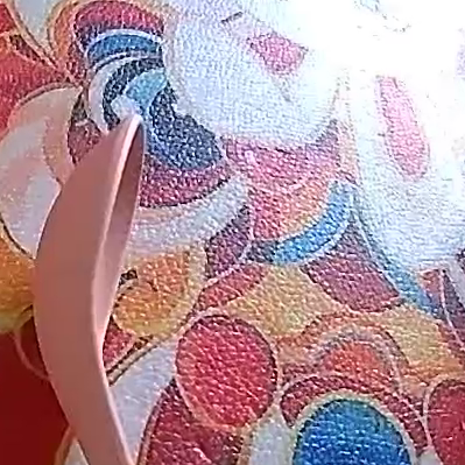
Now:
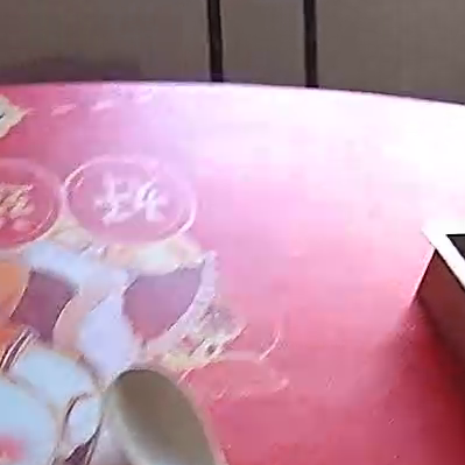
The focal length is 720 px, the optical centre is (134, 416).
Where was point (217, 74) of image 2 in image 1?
out of view
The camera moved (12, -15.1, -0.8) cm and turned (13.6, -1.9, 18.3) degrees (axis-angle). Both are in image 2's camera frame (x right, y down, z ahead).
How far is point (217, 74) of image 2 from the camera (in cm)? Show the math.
Same point in image 1: out of view, so can't triangulate
Estimated depth ≈ 88.4 cm
